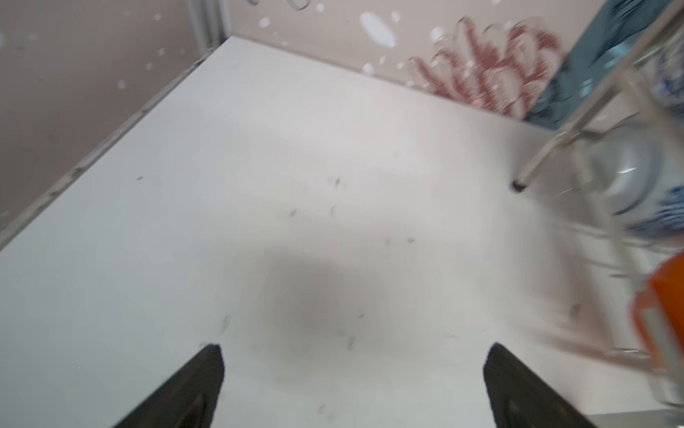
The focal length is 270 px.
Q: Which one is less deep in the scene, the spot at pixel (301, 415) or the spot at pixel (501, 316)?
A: spot at pixel (301, 415)
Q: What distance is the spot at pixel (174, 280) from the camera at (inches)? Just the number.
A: 8.9
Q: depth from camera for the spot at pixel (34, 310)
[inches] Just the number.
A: 8.1
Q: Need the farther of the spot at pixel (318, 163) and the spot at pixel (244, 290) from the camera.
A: spot at pixel (318, 163)
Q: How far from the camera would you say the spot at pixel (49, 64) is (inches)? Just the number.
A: 10.6
